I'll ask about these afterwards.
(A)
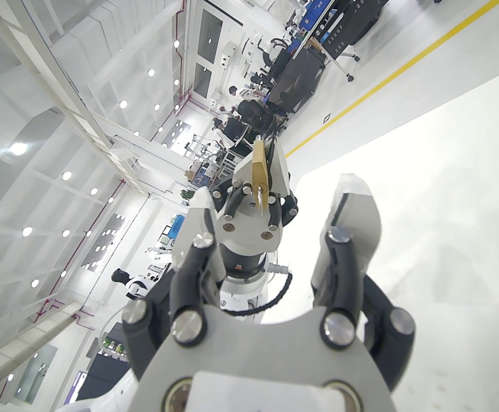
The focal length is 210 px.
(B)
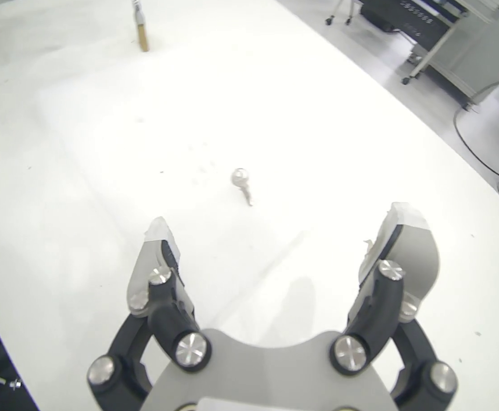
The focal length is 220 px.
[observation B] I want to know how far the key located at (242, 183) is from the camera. about 21.7cm
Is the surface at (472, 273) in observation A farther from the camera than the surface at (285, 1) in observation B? no
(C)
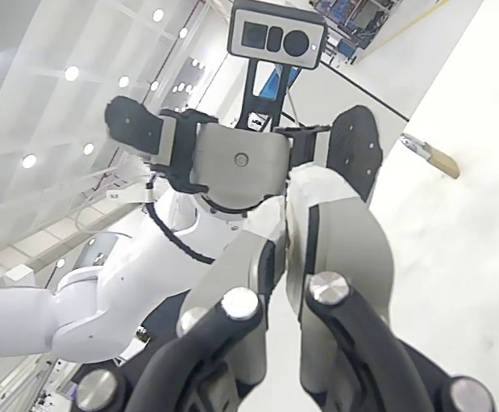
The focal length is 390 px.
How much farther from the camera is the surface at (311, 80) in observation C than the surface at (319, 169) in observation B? 174.1cm
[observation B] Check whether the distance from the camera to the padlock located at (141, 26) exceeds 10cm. yes
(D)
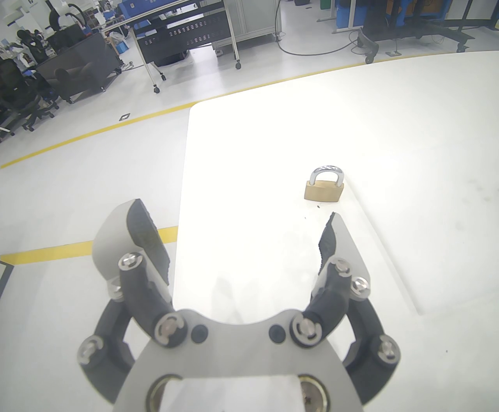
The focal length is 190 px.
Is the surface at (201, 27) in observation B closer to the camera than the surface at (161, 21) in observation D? yes
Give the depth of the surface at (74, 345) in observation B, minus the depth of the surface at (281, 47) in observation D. -214.4cm
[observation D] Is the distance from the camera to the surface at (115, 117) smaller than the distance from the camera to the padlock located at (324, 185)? no
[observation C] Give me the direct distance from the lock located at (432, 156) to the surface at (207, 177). about 25.4cm
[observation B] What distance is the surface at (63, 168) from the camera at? about 19.4cm
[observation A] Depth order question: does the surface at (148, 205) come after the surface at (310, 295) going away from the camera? yes
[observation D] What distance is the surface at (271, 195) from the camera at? about 28.0cm
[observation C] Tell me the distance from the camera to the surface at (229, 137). about 23.4cm
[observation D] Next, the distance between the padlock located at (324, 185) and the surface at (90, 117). about 315.8cm
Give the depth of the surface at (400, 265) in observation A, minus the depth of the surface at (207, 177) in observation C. 4.9cm
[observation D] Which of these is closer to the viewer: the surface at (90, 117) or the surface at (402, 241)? the surface at (402, 241)
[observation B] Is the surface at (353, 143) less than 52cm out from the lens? yes
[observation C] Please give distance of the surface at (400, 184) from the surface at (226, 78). about 596.3cm
